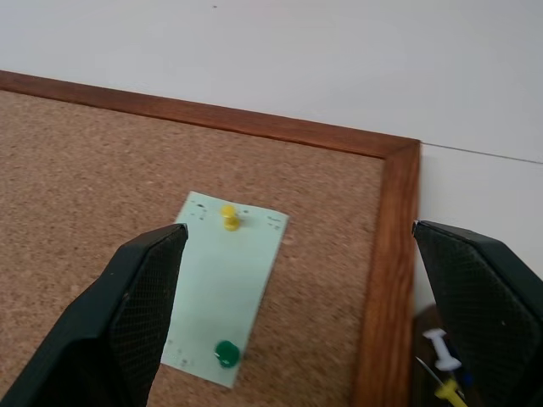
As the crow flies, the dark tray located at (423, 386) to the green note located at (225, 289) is 0.078 m.
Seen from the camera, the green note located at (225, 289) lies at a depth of 0.134 m.
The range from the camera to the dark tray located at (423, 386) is 0.111 m.
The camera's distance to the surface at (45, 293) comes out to 0.136 m.
